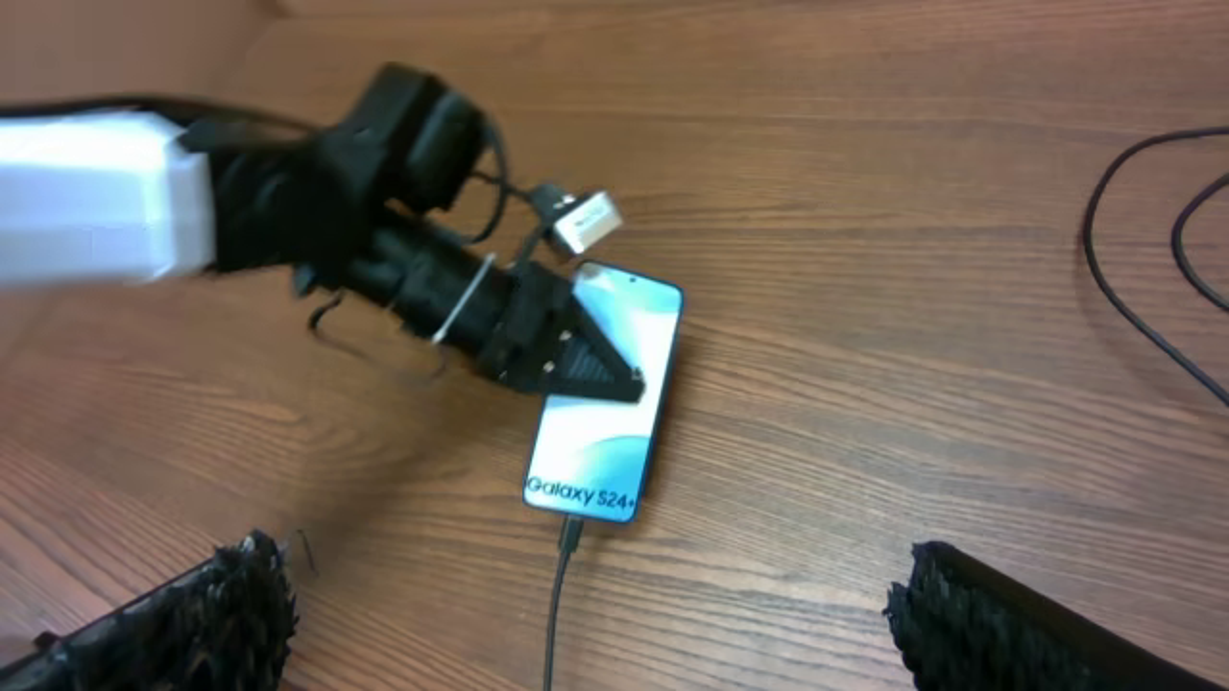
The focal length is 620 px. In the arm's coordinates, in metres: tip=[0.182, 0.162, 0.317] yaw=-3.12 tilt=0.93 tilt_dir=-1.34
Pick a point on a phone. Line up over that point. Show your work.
Phone: pixel (586, 473)
Going straight down, the gripper lands at: (758, 637)
Gap right in the image: about -0.093 m
Gap up in the image: about 0.093 m
Image right, in the arm's axes = (cos(yaw), sin(yaw)) = (cos(-3.12), sin(-3.12)) = (-1.000, -0.022)
Image up, in the arm's axes = (-sin(yaw), cos(yaw)) = (0.022, -1.000)
Move = gap right * image right + gap up * image up = -0.093 * (-1.000, -0.022) + 0.093 * (0.022, -1.000) = (0.095, -0.091) m
Target = tip + move = (0.182, 0.162) + (0.095, -0.091) = (0.277, 0.071) m
Distance to move = sqrt(0.095^2 + (-0.091)^2) = 0.132 m
Lined up before moving (within 0.02 m)? 0.132 >= 0.02, so no
